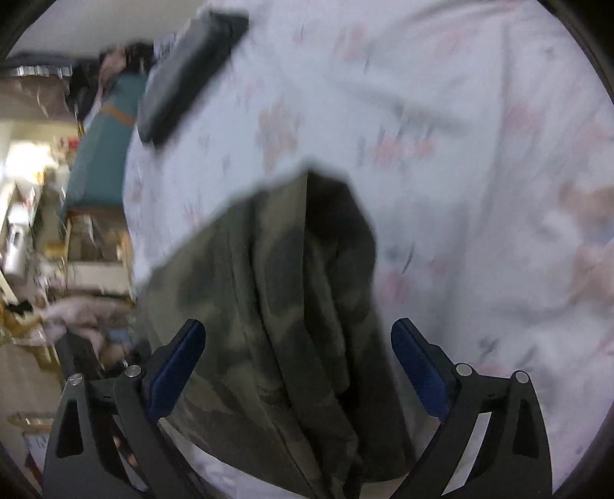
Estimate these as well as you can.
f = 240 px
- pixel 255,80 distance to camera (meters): 0.204
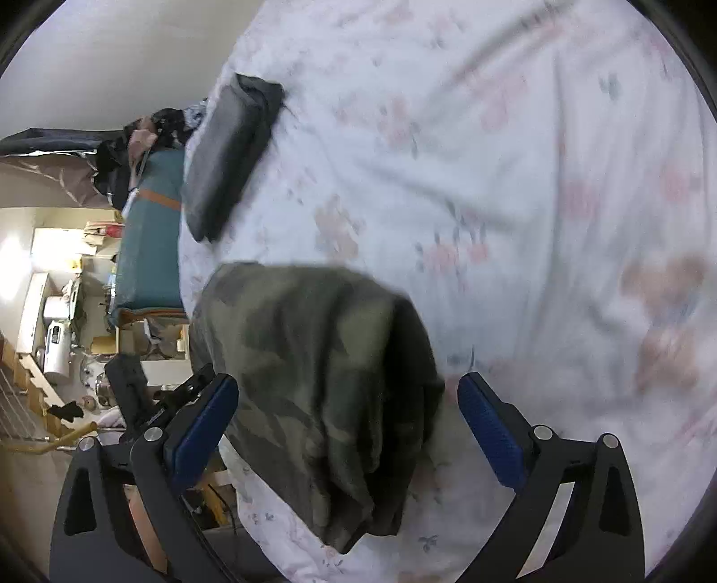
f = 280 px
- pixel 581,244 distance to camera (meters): 0.081
